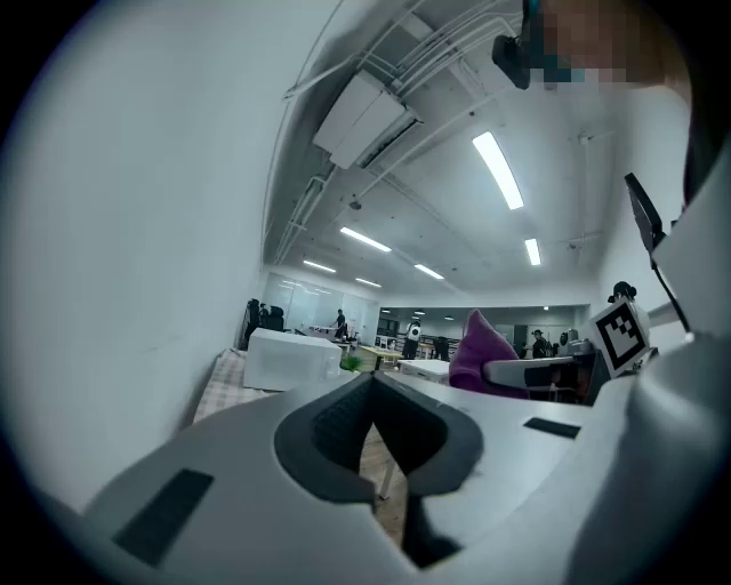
Let me know the depth of the spot at pixel (x=338, y=303). Reply in plain English.

5.88 m.

Quick check: how far is the spot at pixel (x=475, y=373) from the spot at pixel (x=338, y=303)? Reply in plain English.

Around 5.85 m.

what is distance between the spot at pixel (x=468, y=171) and the spot at pixel (x=466, y=335)
Reply in plain English.

It comes to 2.89 m.

Distance of the spot at pixel (x=435, y=150) relative to the spot at pixel (x=497, y=301)? Reply in plain English.

Roughly 4.65 m in a straight line.

Quick one: depth of the spot at pixel (x=435, y=150)? Reply in plain English.

About 1.86 m.

How far is the spot at pixel (x=466, y=335) from me, looking through this camera? Reply in plain English.

Its depth is about 0.20 m.

I want the depth gap: how far behind the spot at pixel (x=475, y=373) is the spot at pixel (x=497, y=301)? Reply in plain English.

That's about 4.41 m.

